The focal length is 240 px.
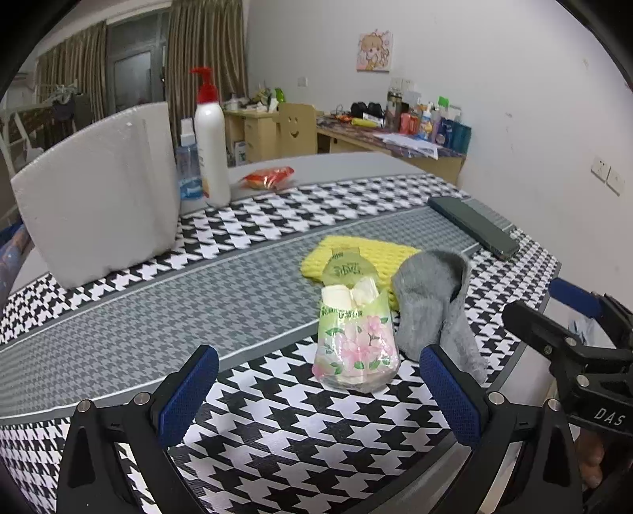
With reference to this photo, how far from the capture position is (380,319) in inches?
5.70

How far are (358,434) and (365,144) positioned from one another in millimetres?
812

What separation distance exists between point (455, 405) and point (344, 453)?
7.6cm

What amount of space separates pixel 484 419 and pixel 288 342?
134mm

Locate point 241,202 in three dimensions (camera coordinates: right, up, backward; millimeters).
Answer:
(-107, 102, -319)

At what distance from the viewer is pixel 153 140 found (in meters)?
0.168

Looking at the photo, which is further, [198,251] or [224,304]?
[198,251]

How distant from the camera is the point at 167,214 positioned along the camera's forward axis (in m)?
0.221

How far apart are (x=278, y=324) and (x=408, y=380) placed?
0.334 ft

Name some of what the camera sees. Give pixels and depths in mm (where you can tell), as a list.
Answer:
- red-orange snack packet (268, 178): 337 mm
- crumpled grey fuzzy sock (431, 303): 160 mm
- large white foam slab (99, 189)

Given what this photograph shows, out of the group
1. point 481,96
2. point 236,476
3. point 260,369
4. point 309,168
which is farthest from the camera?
point 481,96

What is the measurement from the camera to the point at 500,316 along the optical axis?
190 mm

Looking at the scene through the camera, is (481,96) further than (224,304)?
Yes

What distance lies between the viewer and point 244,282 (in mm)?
206

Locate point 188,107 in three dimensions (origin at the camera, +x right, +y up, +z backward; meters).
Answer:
(-1.758, 2.276, -2.379)

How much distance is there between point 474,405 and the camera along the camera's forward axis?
6.0 centimetres

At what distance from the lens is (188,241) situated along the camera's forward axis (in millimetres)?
247

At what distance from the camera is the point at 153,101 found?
7.021 ft
